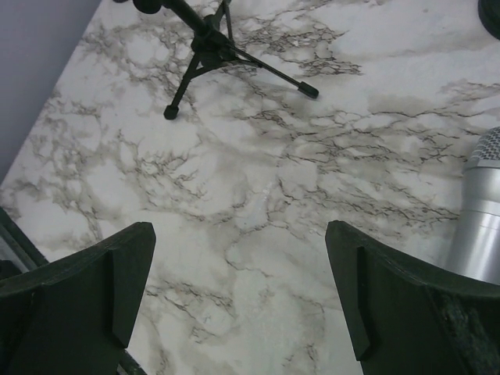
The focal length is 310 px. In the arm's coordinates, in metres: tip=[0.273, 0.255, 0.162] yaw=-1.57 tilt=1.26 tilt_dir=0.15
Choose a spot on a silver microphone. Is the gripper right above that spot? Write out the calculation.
Silver microphone: at (473, 257)
Spot straight below the gripper: (315, 262)
Error right in the picture ~ 0.112 m
Error up in the picture ~ -0.008 m
Picture right, in the arm's axes = (cos(yaw), sin(yaw)) = (cos(-1.57), sin(-1.57)) = (0.001, -1.000)
Picture up, in the arm's axes = (-sin(yaw), cos(yaw)) = (1.000, 0.001)
Move = error right * picture right + error up * picture up = 0.112 * (0.001, -1.000) + (-0.008) * (1.000, 0.001) = (-0.008, -0.112) m
New position = tip + move = (0.273, 0.255) + (-0.008, -0.112) = (0.265, 0.143) m
Length of the move = sqrt((-0.008)**2 + (-0.112)**2) = 0.112 m
Lined up (within 0.02 m)? 0.112 >= 0.02, so no
